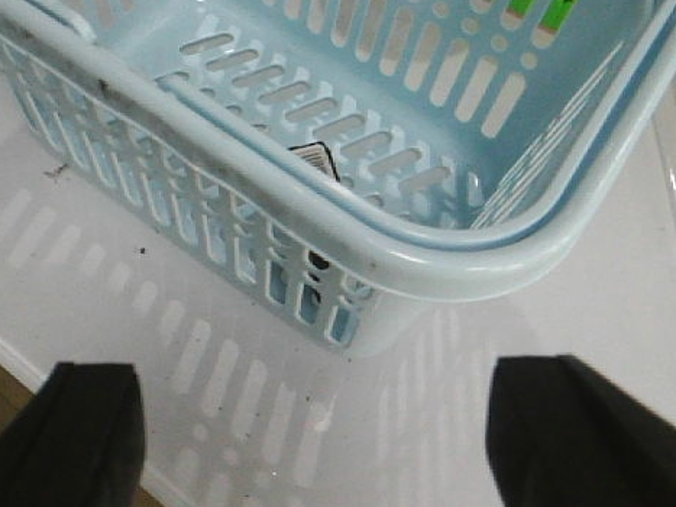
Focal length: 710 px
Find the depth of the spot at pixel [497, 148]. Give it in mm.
about 442 millimeters

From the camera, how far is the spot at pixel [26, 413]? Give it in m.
about 0.093 meters

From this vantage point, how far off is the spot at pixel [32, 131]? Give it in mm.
about 406 millimeters

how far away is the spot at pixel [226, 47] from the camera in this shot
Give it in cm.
about 47.5 centimeters

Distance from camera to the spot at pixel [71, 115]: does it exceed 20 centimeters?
yes

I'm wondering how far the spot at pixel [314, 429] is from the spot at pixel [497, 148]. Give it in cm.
about 20.2 centimeters

